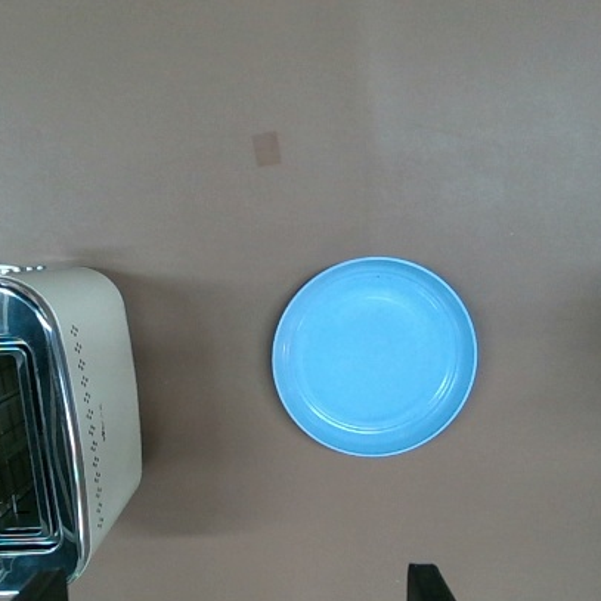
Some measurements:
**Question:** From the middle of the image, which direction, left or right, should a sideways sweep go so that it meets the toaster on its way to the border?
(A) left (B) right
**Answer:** A

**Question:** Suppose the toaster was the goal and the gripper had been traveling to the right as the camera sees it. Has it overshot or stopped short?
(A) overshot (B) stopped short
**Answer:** A

